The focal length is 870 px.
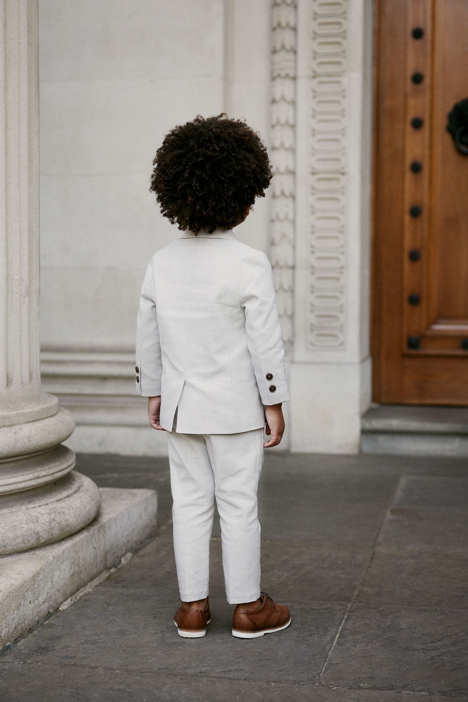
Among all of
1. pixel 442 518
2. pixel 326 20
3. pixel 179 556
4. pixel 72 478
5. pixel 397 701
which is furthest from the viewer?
pixel 326 20

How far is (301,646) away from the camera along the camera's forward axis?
2.81m

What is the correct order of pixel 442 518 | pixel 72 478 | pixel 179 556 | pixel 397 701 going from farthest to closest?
pixel 442 518 → pixel 72 478 → pixel 179 556 → pixel 397 701

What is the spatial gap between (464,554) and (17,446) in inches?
78.3

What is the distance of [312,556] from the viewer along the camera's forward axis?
12.5 feet

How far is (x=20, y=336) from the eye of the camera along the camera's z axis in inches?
131

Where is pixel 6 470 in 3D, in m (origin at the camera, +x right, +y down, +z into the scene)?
(-0.84, 0.45, 3.25)

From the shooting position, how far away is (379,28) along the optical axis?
634cm

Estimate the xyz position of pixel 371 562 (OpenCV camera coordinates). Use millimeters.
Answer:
(586, 900, 3719)

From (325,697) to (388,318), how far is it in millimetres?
4308

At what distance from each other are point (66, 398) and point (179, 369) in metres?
3.57

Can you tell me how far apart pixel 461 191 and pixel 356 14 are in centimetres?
143

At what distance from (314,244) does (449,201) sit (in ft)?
3.51

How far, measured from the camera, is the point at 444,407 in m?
6.40

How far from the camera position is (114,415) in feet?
20.0

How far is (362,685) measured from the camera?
250 centimetres

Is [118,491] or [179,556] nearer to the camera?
[179,556]

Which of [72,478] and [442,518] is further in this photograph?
[442,518]

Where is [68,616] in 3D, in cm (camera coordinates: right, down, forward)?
(-59, 95, 313)

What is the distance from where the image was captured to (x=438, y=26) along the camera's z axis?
622cm

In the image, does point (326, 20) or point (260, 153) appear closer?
point (260, 153)

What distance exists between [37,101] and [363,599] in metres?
2.30

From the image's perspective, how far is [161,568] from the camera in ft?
12.0
